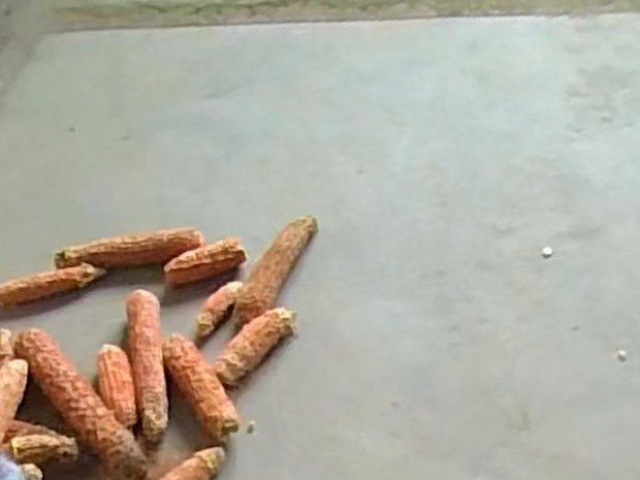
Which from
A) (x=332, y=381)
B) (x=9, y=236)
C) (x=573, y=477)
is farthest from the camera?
(x=9, y=236)

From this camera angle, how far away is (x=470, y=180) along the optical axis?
42.95 inches

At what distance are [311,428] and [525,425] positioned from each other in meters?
0.218

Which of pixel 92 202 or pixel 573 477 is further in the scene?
pixel 92 202

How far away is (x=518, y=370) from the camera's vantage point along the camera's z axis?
2.851 feet

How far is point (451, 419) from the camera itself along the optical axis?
829 mm

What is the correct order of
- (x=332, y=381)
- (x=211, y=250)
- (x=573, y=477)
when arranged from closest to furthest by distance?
(x=573, y=477)
(x=332, y=381)
(x=211, y=250)

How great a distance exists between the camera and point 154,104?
1.235 m

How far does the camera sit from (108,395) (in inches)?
32.80

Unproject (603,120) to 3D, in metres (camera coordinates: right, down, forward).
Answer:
(0.418, -0.177, 1.181)

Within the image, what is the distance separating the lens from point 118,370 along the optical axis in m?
0.842

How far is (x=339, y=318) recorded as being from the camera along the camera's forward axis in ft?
3.030

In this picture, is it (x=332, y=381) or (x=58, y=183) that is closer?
(x=332, y=381)

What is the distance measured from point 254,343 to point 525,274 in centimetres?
34.2

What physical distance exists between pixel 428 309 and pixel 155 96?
587 millimetres

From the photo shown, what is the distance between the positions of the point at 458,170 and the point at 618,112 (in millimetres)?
291

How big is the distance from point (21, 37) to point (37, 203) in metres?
0.409

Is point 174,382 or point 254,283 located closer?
point 174,382

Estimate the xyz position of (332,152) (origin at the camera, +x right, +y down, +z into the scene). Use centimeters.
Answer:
(1.8, -12.5, 112.7)

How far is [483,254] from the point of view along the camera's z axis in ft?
3.253

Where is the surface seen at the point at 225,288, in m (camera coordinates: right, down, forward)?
(-0.111, 0.056, 0.931)

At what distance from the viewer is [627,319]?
0.907 m

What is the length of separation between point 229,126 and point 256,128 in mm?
48
